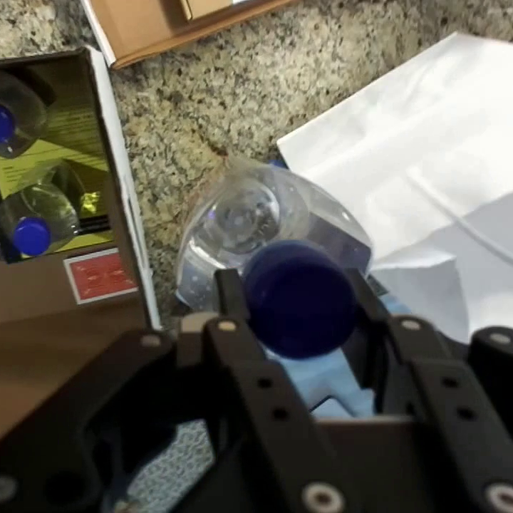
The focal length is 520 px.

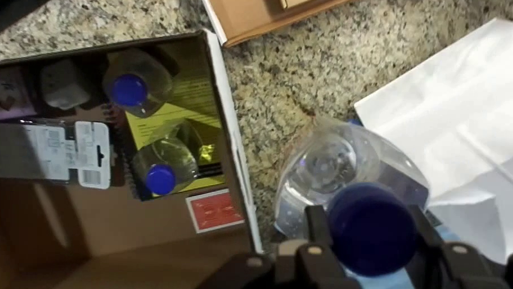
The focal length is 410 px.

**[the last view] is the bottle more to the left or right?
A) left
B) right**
A

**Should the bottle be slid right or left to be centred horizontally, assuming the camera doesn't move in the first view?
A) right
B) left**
A

